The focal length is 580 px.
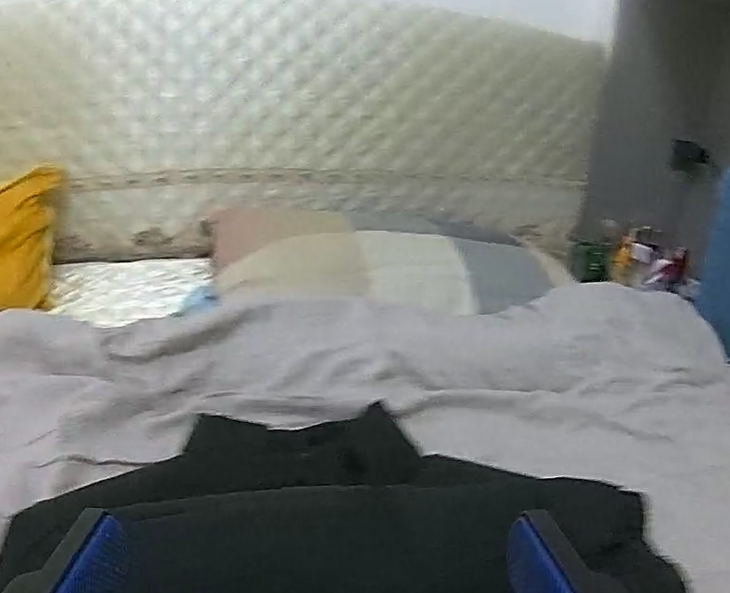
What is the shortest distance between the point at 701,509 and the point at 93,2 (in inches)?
48.64

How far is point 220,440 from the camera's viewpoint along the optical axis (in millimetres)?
524

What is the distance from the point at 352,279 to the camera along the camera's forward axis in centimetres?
87.5

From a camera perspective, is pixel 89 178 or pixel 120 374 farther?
pixel 89 178

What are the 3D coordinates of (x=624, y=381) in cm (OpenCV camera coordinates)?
(38.4, 11.6, 78.4)

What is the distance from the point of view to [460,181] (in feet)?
3.916

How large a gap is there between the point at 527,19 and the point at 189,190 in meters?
0.838

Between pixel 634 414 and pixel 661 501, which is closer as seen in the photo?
pixel 661 501

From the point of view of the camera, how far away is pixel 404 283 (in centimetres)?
89.5

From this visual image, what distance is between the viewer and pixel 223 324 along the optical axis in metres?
0.690

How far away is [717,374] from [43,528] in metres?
1.011

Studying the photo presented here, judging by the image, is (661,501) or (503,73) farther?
(503,73)

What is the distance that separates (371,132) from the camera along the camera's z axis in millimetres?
1111

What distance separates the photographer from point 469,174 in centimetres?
119.5

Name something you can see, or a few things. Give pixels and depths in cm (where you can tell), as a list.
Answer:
- black garment [308, 572]
- striped pillow [381, 264]: 91.3 cm
- quilted cream headboard [214, 105]: 102.0 cm

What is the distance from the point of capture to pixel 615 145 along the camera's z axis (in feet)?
4.232

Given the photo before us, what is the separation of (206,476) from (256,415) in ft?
0.519

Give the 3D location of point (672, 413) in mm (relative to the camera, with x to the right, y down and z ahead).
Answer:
(454, 158, 748)
